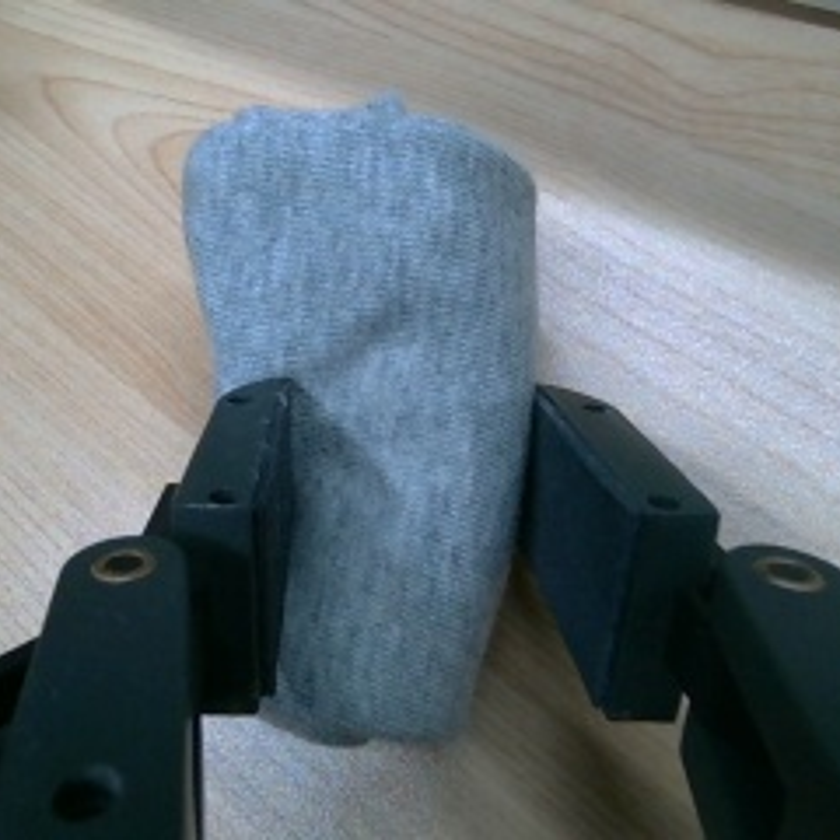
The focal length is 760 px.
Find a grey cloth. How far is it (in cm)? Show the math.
Position in the image: (358, 211)
Edges: (360, 110), (360, 740)
Apparent size = 740 − 110 = 630 px
Physical size ≈ 7.1 cm
Depth = focal length × physical size / apparent size = 760 × 7.1 / 630 = 8.6 cm
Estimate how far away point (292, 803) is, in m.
0.11
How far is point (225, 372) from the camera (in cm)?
9.6
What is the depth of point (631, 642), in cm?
7.1
